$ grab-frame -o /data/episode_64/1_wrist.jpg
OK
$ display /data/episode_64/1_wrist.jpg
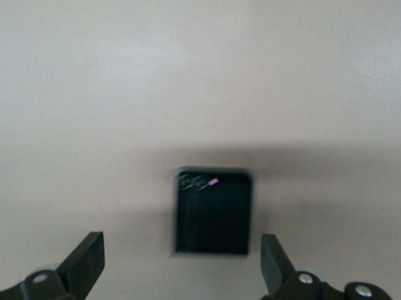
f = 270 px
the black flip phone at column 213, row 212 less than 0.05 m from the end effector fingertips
no
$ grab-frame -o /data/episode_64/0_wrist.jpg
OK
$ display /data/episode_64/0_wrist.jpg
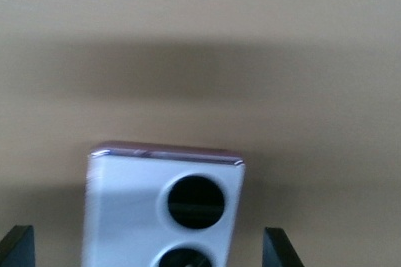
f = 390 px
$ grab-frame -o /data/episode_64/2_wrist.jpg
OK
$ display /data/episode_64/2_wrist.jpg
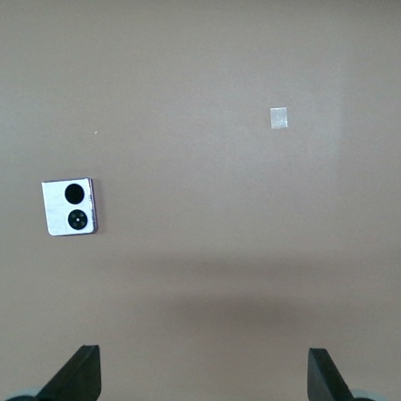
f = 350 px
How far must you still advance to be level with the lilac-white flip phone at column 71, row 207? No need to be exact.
0.38 m
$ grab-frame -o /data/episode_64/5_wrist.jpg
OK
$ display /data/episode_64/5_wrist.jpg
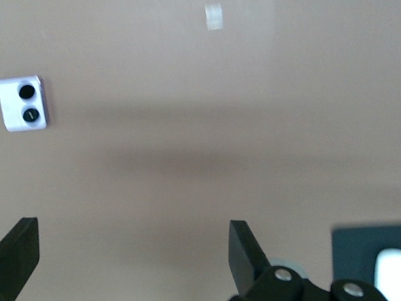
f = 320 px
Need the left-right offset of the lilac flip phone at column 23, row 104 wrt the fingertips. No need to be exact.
0.21 m to the left
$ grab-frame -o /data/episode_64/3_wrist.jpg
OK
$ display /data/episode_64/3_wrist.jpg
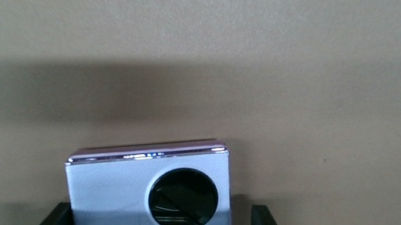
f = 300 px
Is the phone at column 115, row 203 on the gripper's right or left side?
left
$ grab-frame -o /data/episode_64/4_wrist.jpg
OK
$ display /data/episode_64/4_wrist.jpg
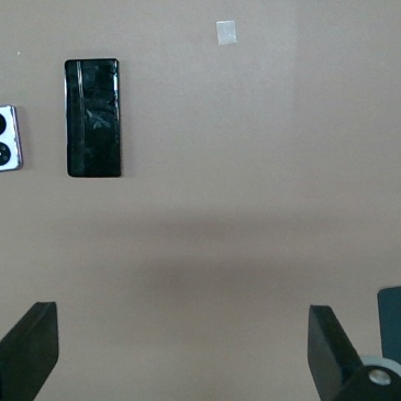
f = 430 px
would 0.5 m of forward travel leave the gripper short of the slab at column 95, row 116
no
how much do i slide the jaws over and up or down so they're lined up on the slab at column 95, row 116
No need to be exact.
0.14 m to the left, 0.07 m up
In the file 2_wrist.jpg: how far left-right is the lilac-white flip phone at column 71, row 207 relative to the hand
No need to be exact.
0.23 m to the left
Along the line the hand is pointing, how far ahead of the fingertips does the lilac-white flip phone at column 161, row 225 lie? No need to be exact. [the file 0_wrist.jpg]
0.03 m
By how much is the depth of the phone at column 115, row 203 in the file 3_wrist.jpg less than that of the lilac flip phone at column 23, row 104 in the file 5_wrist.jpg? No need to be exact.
0.41 m
